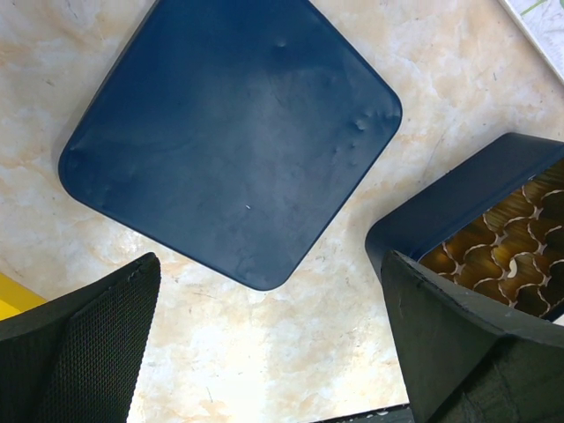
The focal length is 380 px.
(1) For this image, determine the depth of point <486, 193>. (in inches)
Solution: I'd say 11.8 in.
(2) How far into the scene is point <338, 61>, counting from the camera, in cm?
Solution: Depth: 26.0 cm.
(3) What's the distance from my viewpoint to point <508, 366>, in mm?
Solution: Looks like 71 mm.
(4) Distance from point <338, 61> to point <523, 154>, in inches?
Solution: Looks like 7.0 in.
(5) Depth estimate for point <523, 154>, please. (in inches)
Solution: 12.5 in or so.
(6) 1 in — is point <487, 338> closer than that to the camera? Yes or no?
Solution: No
